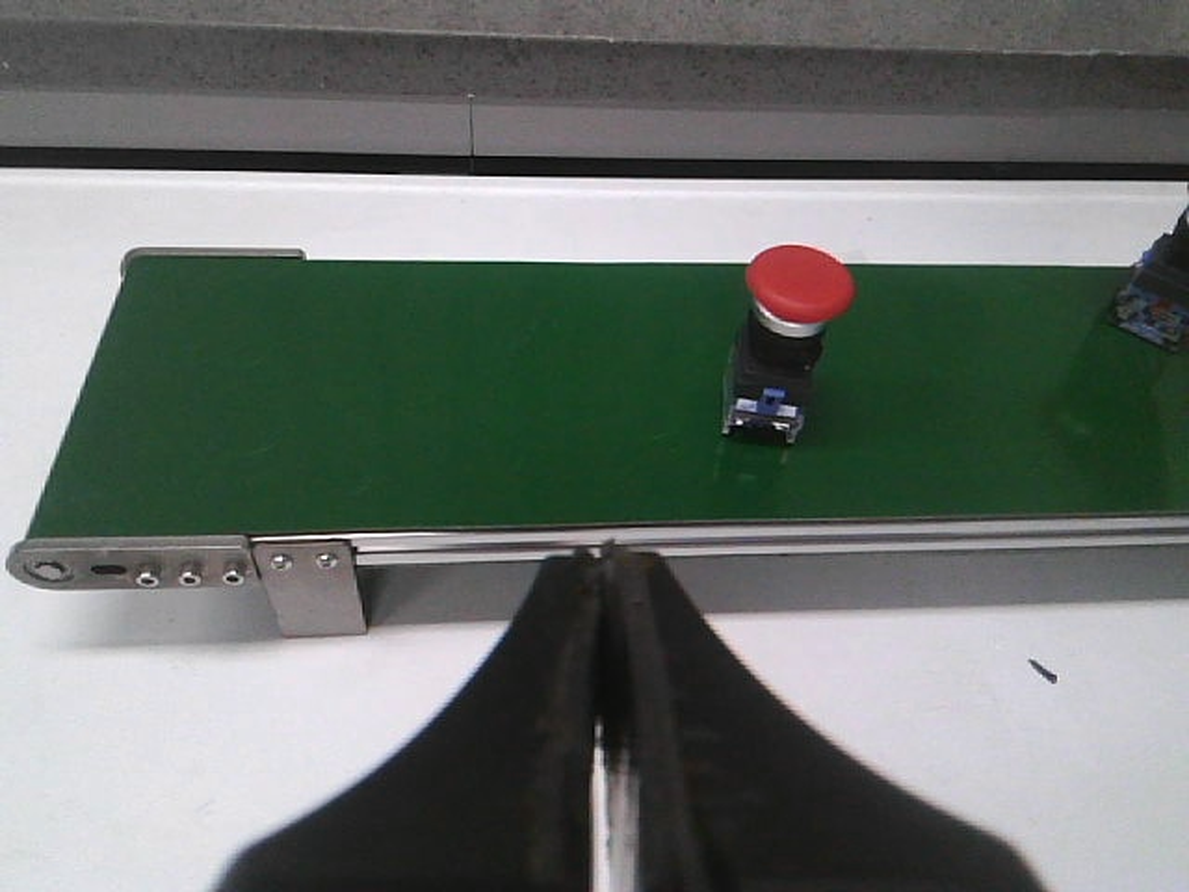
[request] 5.4 centimeters of clearance, enough for the red button?
[reply] yes
